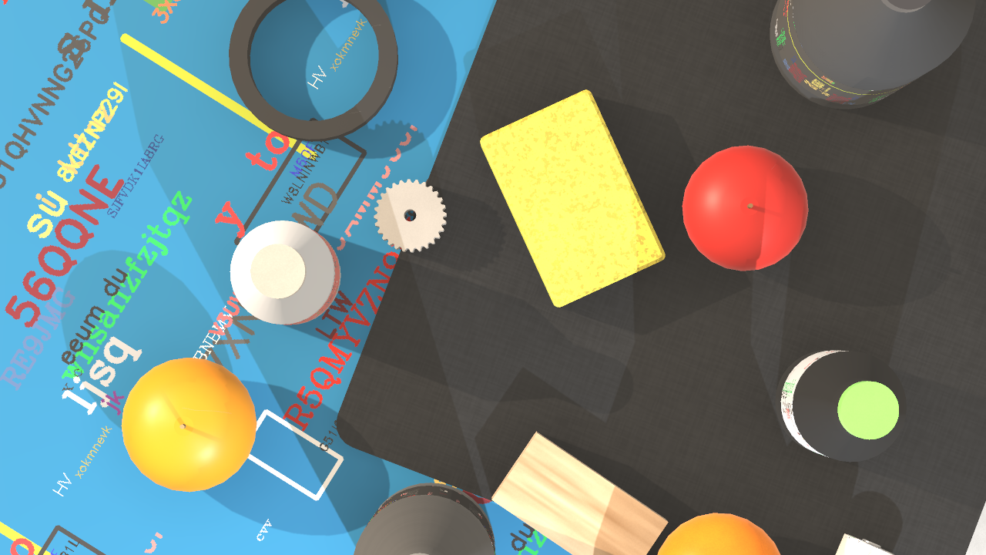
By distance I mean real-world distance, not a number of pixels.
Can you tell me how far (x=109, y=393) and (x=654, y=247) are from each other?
0.329m

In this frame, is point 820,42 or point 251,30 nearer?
point 820,42

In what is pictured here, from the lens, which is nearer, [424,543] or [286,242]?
[424,543]

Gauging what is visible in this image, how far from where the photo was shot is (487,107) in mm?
2014

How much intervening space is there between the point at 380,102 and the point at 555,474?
0.778 ft

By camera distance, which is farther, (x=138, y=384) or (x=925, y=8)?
(x=138, y=384)

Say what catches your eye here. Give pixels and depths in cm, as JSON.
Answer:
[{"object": "gear", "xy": [406, 203], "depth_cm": 199.0}, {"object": "sponge", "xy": [572, 198], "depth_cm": 197.9}]

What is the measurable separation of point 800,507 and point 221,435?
341mm

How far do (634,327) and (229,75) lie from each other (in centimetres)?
27.8

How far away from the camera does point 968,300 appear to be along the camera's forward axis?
79.24 inches

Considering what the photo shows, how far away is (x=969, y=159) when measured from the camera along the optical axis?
2014 mm

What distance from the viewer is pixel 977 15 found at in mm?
2015

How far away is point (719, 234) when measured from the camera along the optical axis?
1.953 metres

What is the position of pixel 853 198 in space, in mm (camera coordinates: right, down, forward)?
(210, -46, 2014)

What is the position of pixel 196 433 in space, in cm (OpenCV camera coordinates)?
(-16.7, 8.8, 194.4)

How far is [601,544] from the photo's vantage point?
197.4 cm

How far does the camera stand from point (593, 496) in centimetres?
197.5

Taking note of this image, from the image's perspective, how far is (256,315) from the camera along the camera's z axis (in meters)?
1.927
